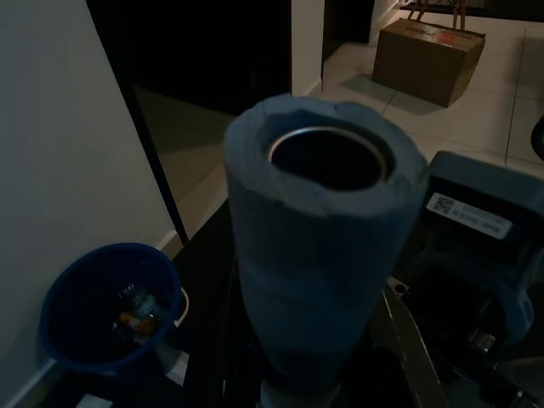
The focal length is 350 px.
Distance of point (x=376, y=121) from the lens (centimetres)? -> 6.4 cm
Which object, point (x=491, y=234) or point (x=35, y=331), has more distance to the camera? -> point (x=35, y=331)
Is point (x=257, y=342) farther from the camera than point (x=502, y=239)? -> no
